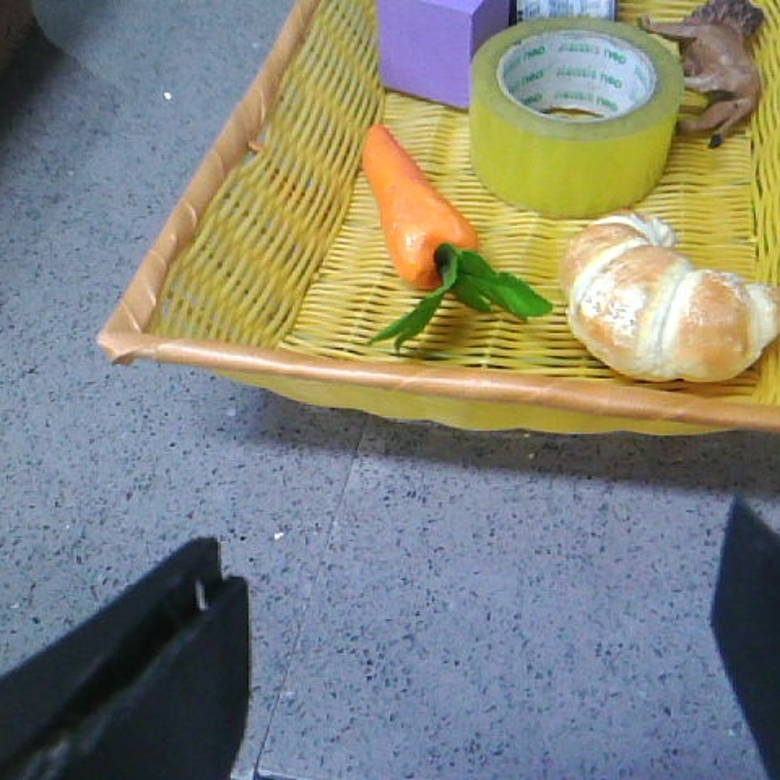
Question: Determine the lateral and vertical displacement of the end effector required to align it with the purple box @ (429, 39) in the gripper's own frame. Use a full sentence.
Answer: The in-plane displacement from the gripper axis to the purple box @ (429, 39) amounts to 23 mm to the left and 87 mm up.

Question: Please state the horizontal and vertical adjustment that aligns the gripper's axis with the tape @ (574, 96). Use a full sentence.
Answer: Aligning the claw with the tape @ (574, 96) in the gripper frame takes 60 mm to the right and 57 mm up.

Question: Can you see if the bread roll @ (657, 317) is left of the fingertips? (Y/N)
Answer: N

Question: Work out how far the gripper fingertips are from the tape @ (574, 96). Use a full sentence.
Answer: The gap between the jaw tips and the tape @ (574, 96) is about 401 mm.

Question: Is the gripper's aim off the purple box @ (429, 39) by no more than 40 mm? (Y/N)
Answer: N

